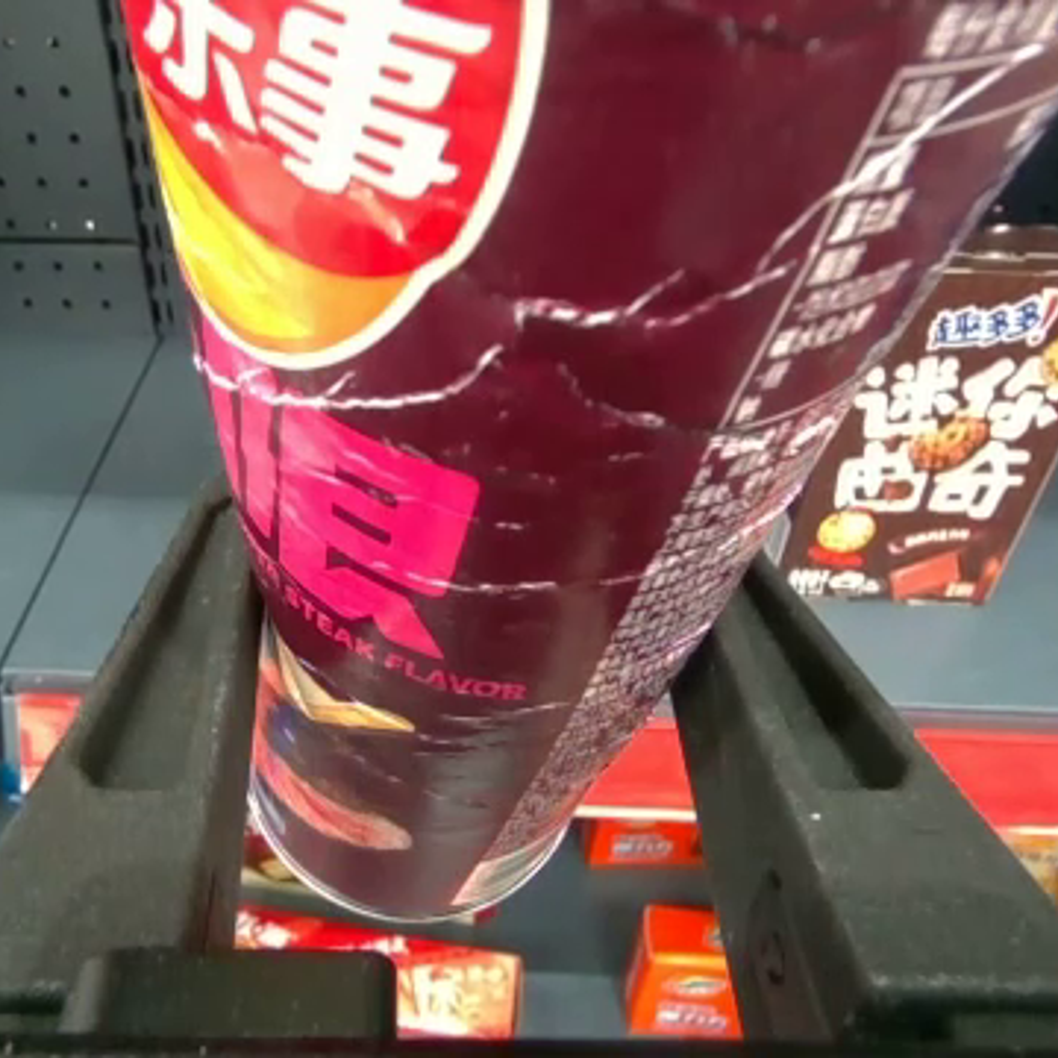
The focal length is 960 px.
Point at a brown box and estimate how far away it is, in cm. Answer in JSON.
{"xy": [941, 454], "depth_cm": 35.6}
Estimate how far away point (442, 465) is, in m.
0.064
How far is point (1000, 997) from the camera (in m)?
0.063
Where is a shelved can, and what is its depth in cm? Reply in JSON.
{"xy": [568, 224], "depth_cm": 4.8}
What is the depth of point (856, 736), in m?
0.086
